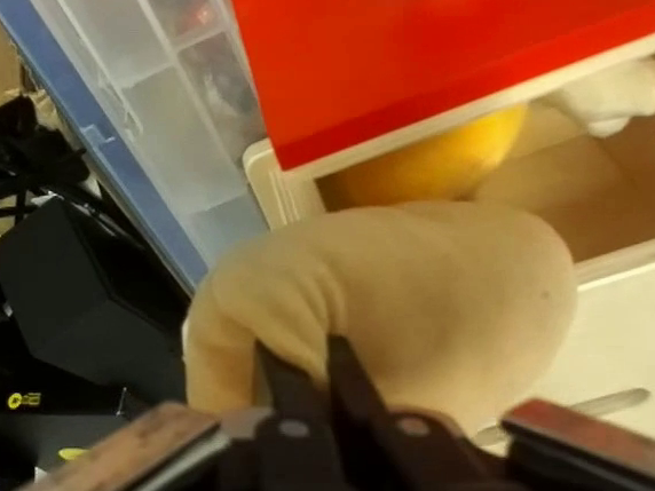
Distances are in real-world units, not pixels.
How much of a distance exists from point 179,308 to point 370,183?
278 mm

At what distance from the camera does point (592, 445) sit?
122mm

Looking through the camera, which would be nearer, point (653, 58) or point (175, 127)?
point (653, 58)

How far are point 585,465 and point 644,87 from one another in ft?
0.54

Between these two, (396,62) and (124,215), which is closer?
(396,62)

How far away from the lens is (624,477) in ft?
0.38

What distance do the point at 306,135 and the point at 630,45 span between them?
76mm

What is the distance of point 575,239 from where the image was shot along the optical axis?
0.31m

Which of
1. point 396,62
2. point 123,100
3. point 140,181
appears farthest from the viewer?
point 140,181

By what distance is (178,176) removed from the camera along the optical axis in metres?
0.34

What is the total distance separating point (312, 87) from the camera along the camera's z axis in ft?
0.75

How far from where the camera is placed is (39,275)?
46.4 cm

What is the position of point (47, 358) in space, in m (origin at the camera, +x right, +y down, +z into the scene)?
(-0.158, 0.064, 0.456)

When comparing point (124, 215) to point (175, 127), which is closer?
point (175, 127)

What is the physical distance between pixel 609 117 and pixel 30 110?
0.30 metres

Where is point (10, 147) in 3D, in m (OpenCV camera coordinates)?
(-0.175, -0.056, 0.449)

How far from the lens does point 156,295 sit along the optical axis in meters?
0.49

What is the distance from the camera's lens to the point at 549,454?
12.2cm

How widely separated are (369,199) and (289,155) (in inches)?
1.71

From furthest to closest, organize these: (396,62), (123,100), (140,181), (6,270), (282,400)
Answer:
(6,270) > (140,181) > (123,100) > (396,62) > (282,400)

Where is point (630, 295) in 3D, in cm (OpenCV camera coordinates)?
(8.6, 1.5, 26.5)

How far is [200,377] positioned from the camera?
172 mm

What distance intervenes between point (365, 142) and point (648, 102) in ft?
0.30
